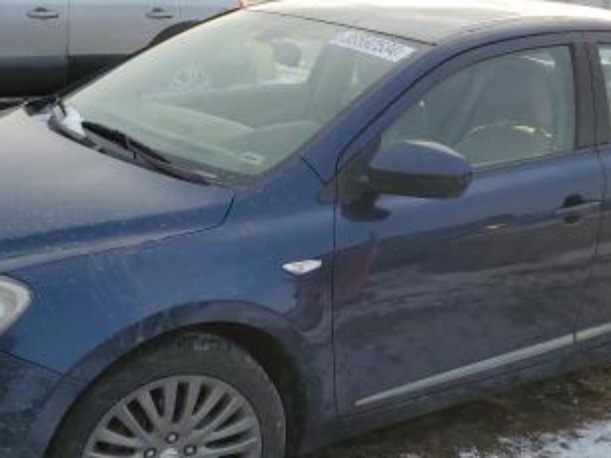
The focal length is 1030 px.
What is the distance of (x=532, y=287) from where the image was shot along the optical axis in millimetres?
3567

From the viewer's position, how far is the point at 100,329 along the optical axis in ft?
8.57

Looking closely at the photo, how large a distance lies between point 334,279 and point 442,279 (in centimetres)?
43

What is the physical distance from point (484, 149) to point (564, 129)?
1.32ft

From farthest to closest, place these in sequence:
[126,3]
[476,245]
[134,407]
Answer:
[126,3] → [476,245] → [134,407]

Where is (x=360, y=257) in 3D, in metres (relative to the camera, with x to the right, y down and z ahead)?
(0.17, 0.08, 3.08)

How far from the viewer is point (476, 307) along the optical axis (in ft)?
11.2

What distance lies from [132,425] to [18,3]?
20.1 ft

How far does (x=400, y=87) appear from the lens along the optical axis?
3.31 metres

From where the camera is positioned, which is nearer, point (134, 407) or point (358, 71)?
point (134, 407)

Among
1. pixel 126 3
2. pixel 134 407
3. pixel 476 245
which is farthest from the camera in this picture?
pixel 126 3

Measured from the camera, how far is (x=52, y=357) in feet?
8.39

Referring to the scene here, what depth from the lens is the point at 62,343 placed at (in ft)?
8.44

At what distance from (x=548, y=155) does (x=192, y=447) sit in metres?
1.65

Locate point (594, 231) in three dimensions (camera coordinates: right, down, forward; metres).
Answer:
(1.04, 0.01, 3.70)

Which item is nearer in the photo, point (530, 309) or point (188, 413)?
point (188, 413)

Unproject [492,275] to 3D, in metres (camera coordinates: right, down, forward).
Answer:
(0.62, 0.15, 3.42)

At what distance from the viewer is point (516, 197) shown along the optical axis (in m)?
3.47

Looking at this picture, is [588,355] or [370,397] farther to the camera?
[588,355]

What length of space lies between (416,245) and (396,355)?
358mm

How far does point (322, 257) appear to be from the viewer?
9.85 feet

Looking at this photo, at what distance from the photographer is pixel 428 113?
11.1 ft

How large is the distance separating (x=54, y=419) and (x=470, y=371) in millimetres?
1499
